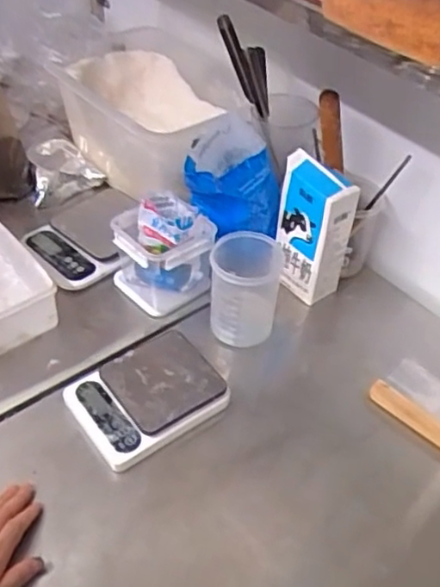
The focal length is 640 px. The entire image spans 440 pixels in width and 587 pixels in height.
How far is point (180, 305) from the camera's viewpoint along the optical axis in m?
0.951

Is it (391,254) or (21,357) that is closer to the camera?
(21,357)

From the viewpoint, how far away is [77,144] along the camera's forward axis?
1145 mm

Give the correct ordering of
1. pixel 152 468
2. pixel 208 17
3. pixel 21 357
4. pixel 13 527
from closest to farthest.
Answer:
pixel 13 527 < pixel 152 468 < pixel 21 357 < pixel 208 17

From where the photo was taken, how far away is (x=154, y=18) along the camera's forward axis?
1.217 metres

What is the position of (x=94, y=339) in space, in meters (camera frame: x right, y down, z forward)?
(-0.173, 0.063, 0.890)

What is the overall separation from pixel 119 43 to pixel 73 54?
13.3 cm

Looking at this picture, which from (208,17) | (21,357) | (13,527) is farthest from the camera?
(208,17)

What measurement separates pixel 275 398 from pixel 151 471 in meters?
0.188

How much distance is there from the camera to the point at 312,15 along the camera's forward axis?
0.616m

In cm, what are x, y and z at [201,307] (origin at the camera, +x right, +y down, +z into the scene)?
(-2.8, 2.0, 95.2)

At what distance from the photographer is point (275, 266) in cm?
86.3

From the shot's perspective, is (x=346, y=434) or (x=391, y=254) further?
(x=391, y=254)

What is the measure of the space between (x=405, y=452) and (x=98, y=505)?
0.374 metres

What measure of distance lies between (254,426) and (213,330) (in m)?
0.152

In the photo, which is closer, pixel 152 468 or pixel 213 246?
pixel 152 468

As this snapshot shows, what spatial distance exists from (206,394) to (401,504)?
26.4cm

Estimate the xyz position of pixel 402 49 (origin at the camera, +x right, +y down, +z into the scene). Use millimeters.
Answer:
(160, -214, 554)

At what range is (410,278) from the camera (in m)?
1.027

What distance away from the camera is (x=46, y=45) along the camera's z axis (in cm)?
104.9

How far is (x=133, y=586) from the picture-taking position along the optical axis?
666mm

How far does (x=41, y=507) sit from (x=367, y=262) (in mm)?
629

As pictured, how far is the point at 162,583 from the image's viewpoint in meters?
0.668
